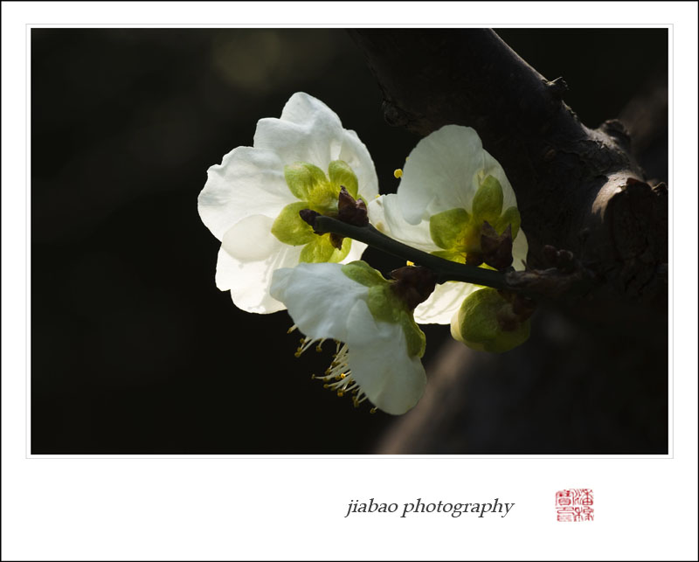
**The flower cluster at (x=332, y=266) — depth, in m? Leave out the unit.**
0.115

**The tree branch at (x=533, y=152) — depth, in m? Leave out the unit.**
0.140

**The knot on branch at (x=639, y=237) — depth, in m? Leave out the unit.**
0.133

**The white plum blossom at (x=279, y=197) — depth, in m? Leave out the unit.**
0.124

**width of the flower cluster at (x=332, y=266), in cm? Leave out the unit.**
4.3

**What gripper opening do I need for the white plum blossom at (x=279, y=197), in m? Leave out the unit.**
0.026

